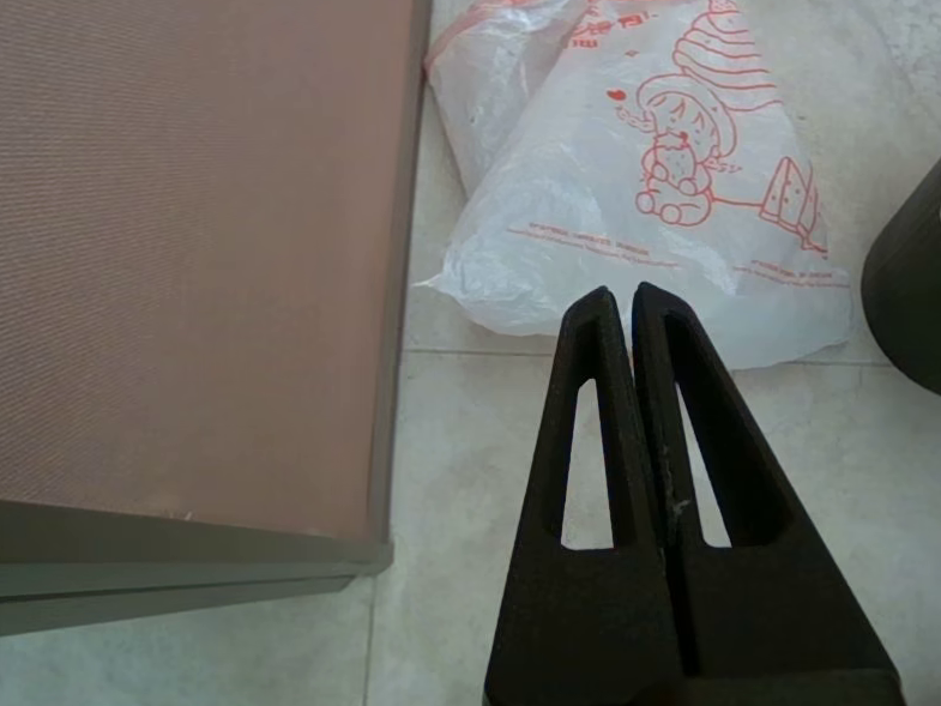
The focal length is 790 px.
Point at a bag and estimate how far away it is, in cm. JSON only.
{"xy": [633, 164], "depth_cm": 62.0}
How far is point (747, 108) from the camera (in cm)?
69.5
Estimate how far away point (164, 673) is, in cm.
62.8
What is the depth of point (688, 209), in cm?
63.0
